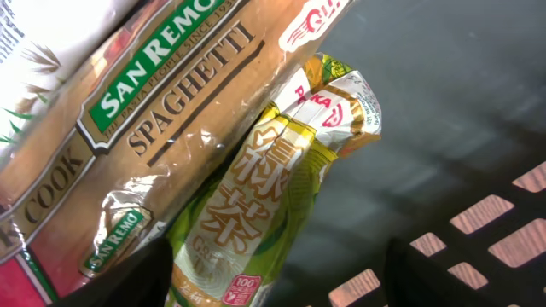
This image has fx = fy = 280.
depth from camera for the spot at x=119, y=292
[centimeters] Reply in plain English. -> Looking through the camera, the spot at x=119, y=292 is about 6.3 centimeters away.
depth from camera for the spot at x=213, y=67
[centimeters] Reply in plain English. -> Looking through the camera, the spot at x=213, y=67 is about 9.0 centimeters away.
depth from camera for the spot at x=26, y=79
[centimeters] Reply in plain English. -> Looking through the camera, the spot at x=26, y=79 is about 11.5 centimeters away.
depth from camera for the spot at x=491, y=44
[centimeters] Reply in plain English. -> Looking through the camera, the spot at x=491, y=44 is about 14.7 centimeters away.
depth from camera for the spot at x=456, y=102
[centimeters] Reply in plain English. -> Looking through the camera, the spot at x=456, y=102 is about 15.2 centimeters away.
depth from camera for the spot at x=113, y=101
[centimeters] Reply in plain English. -> Looking through the camera, the spot at x=113, y=101 is about 9.8 centimeters away.
The spot at x=138, y=177 is how far from the camera (centimeters)? Reply in plain English. -> The depth of the spot at x=138, y=177 is 9.4 centimeters.
Could you work out the distance between the spot at x=26, y=79 and the spot at x=491, y=44 (centimeters)? Reply in plain English. -> Measured in 3D, the distance from the spot at x=26, y=79 to the spot at x=491, y=44 is 22.5 centimeters.
